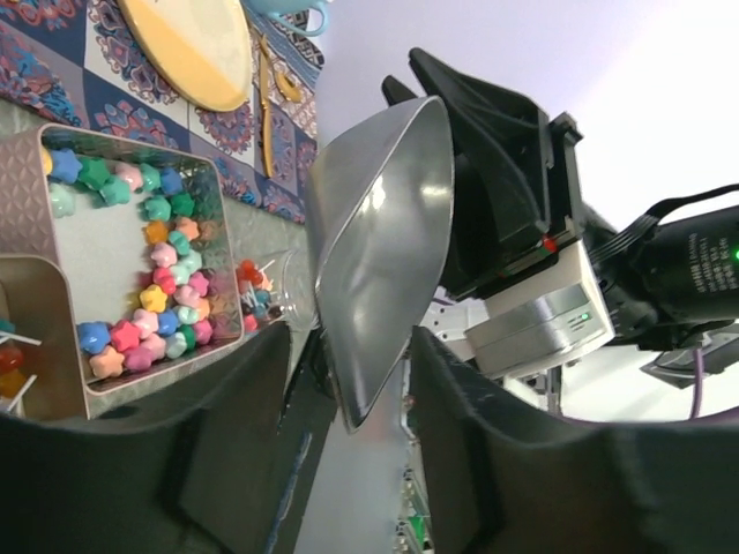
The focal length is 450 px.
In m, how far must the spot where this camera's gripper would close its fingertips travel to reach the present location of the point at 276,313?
0.358

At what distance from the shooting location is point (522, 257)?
0.212 meters

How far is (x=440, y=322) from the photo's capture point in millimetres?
571

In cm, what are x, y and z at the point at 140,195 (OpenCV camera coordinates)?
(-19.6, -7.2, 38.6)

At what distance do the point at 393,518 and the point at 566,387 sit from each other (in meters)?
0.607

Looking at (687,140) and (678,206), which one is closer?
(678,206)

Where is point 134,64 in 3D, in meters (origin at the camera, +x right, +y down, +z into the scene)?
(-0.208, -0.193, 0.399)

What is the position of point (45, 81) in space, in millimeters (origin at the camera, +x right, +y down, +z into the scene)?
(-229, -141, 317)

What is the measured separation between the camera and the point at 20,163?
265mm

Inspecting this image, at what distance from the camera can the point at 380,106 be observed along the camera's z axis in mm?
785

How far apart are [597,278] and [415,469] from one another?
96.6 cm

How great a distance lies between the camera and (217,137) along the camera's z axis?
505 mm

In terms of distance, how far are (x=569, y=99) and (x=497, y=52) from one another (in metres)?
0.141

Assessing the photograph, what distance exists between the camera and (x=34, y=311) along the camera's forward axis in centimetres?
26.4

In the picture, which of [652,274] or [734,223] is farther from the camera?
[652,274]

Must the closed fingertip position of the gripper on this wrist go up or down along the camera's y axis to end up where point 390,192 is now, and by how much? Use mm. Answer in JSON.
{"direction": "up", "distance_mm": 48}

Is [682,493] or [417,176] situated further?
[417,176]

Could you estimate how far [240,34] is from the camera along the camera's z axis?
1.805 ft

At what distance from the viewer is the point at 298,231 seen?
2.200 ft

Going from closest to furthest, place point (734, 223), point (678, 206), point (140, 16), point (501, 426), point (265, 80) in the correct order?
point (501, 426), point (734, 223), point (678, 206), point (140, 16), point (265, 80)

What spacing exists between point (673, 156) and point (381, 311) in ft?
2.638

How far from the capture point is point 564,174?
0.231 meters

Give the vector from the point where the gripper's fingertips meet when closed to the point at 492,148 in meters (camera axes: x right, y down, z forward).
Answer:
(0.067, -0.082, 0.072)

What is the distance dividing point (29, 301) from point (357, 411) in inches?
9.37

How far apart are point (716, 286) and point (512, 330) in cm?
11.9

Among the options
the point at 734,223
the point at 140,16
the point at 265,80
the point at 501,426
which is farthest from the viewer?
the point at 265,80

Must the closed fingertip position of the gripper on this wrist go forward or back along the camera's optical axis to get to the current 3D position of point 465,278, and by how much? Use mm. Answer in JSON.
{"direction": "forward", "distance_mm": 83}
